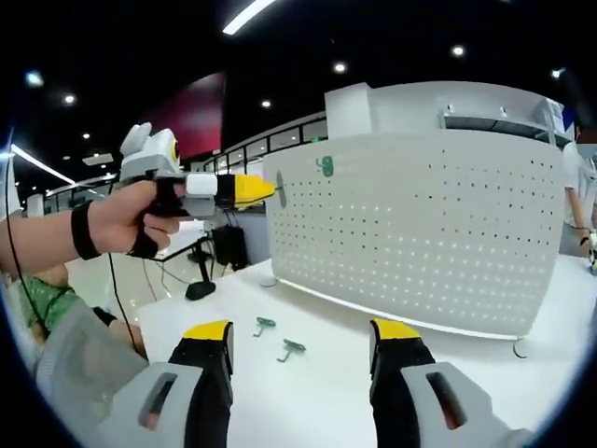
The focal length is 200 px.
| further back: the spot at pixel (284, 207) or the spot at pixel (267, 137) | The spot at pixel (267, 137) |
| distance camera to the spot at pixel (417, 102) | 1.92 m |
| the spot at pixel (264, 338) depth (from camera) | 0.34 m |
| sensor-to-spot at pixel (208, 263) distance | 2.90 m |
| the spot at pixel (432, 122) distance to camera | 1.88 m |
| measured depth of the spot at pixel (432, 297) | 0.30 m |
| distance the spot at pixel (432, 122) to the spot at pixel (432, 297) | 2.66 m |
